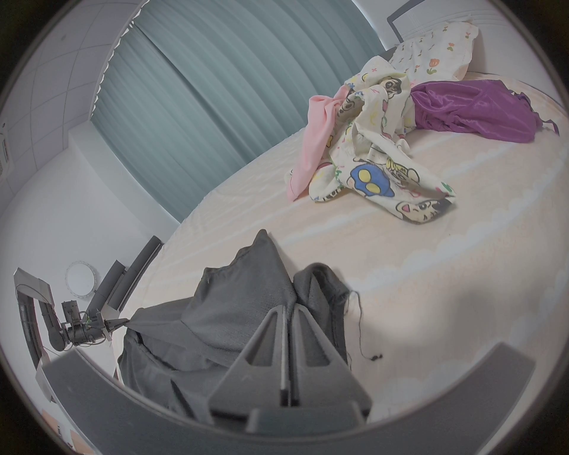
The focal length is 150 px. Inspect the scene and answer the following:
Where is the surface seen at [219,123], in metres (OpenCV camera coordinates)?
(-0.622, -1.002, 1.247)

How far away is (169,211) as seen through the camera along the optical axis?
209.5cm

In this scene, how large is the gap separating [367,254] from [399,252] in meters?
0.026

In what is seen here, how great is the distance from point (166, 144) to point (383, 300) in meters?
2.168

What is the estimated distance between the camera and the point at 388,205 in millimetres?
119

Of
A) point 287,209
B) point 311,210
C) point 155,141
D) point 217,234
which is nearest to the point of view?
point 311,210

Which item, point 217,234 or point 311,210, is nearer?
point 311,210

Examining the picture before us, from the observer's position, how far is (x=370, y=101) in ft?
0.387

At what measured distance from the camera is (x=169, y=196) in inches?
74.34

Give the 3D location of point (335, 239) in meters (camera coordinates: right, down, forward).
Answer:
(0.051, 0.012, 0.149)

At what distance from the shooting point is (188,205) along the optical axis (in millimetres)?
1977

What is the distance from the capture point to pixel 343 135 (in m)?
0.170

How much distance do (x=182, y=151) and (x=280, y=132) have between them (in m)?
1.131

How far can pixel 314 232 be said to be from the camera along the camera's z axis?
174 mm

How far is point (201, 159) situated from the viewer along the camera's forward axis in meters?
1.506

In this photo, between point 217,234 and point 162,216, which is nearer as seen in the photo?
point 217,234

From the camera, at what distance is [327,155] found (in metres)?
0.192

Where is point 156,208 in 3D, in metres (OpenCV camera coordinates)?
(-1.968, -0.300, 1.948)

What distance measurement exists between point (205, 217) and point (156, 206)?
213.6 centimetres

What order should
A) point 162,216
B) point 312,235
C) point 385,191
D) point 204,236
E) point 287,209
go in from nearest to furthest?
point 385,191, point 312,235, point 287,209, point 204,236, point 162,216

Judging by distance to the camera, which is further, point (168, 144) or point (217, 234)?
point (168, 144)

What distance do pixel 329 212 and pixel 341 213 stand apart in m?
0.016

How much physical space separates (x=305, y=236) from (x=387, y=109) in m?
0.184
